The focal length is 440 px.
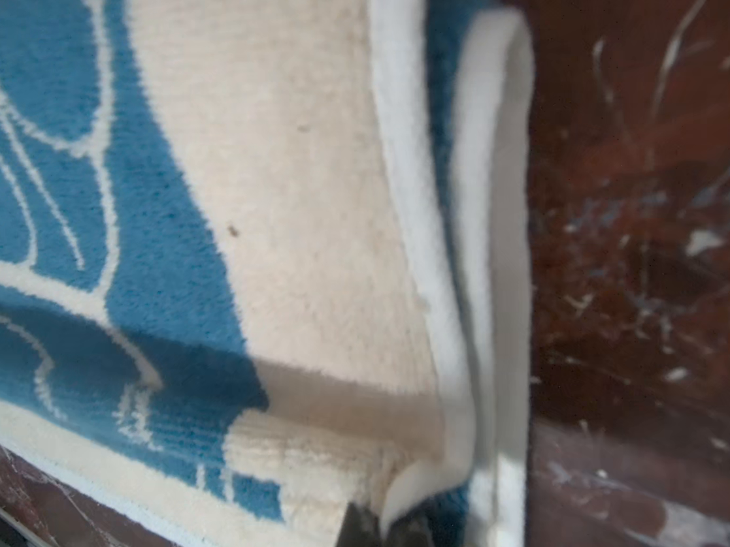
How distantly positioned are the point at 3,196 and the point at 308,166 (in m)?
0.112

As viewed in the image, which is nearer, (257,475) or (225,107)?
(225,107)

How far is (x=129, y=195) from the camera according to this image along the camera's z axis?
4.04 inches

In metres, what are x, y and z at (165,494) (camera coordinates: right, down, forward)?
(-0.079, 0.081, 0.183)

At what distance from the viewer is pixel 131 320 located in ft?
0.433

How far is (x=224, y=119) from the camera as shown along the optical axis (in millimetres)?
79

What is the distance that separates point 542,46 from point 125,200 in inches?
3.66

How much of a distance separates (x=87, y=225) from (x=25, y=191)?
26 millimetres

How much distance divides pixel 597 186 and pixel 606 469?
0.060 meters

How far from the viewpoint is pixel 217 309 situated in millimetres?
110

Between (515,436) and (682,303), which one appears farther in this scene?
(515,436)

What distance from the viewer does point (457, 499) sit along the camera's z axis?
102 millimetres

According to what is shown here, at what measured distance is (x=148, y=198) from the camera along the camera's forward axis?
0.327ft

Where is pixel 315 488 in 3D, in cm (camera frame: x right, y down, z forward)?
(-1.0, 4.3, 9.8)

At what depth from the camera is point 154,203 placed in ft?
0.326

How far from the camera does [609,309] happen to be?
82mm

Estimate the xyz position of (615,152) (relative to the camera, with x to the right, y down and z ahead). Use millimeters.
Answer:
(41, -19, 71)

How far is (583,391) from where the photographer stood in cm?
9.1

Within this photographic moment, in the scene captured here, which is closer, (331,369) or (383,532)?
(383,532)

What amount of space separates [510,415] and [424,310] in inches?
1.25

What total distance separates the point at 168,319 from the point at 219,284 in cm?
2.8
